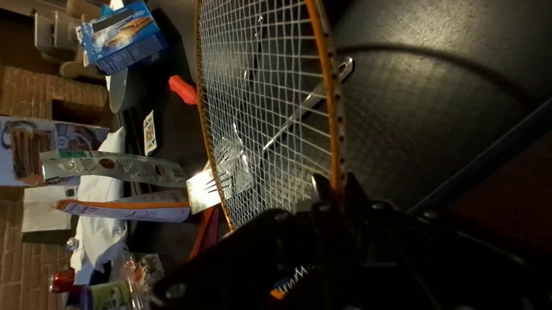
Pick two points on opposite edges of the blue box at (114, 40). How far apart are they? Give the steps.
Real size: about 17.0 cm
Edge pixels: (83, 56), (155, 21)
Size in pixels = sqrt((155 - 83)^2 + (56 - 21)^2) = 80 px
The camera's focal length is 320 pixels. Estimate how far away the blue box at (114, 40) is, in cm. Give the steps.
Distance = focal length * real size / size in pixels = 320 * 17.0 / 80 = 68.0 cm
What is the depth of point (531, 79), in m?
0.199
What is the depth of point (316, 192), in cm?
15.1
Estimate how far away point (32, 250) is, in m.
2.939
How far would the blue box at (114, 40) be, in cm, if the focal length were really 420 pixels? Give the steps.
Distance = focal length * real size / size in pixels = 420 * 17.0 / 80 = 89.2 cm
